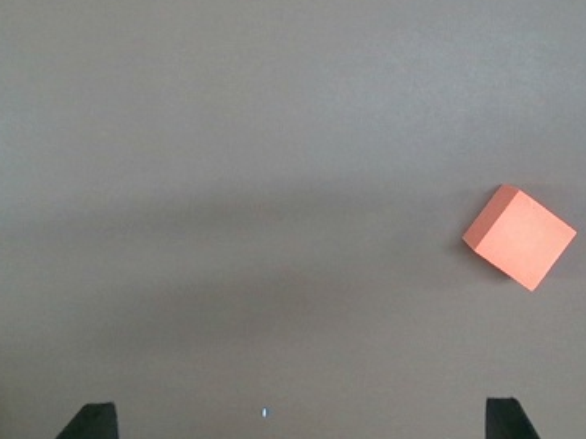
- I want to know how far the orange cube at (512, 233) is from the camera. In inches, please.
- The z-distance from the camera to the orange cube at (512, 233) is 19.8 inches.
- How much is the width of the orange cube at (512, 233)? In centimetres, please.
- The orange cube at (512, 233) is roughly 7.3 centimetres across.
